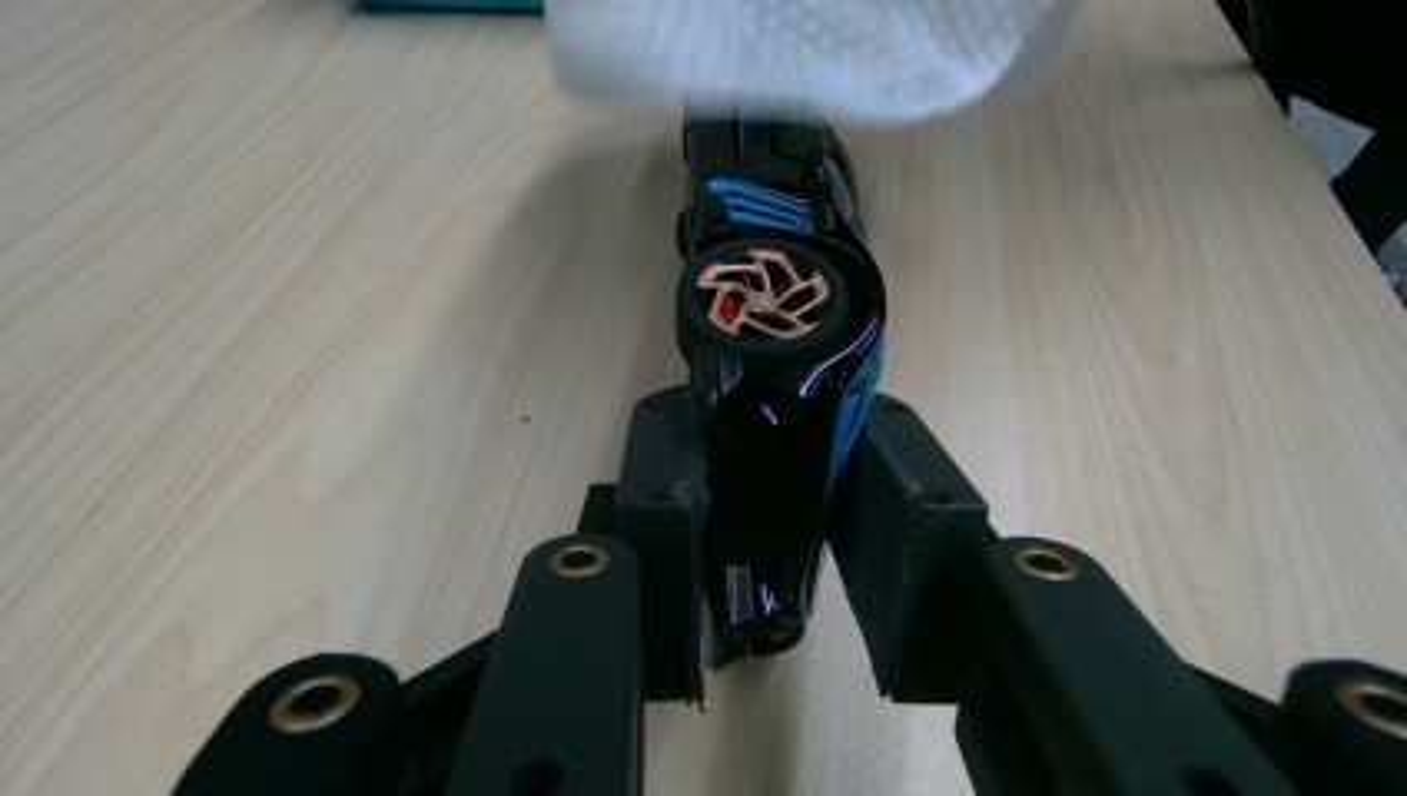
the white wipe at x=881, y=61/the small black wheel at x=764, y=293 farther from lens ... The white wipe.
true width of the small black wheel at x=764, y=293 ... 1.8 cm.
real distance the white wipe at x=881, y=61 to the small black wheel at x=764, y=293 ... 7.5 cm.
